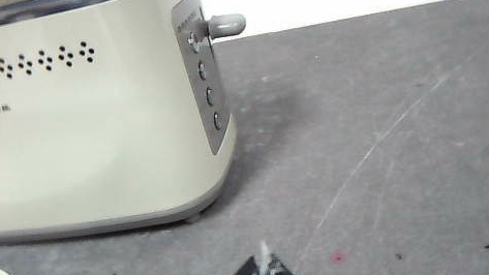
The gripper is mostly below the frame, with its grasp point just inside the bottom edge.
[request] How far must I push the gripper forward so the fingertips line up with the grey lever at (222, 24) (inches)? No need to be exact.
[reply] 10
[request] Should the gripper go up or down in the onboard camera view so it's aimed squarely at the grey lever at (222, 24)?
[reply] up
[request] Does the grey lever at (222, 24) appear on the right-hand side relative to the gripper? Write 1 for yes and 0 for no.
[reply] 0
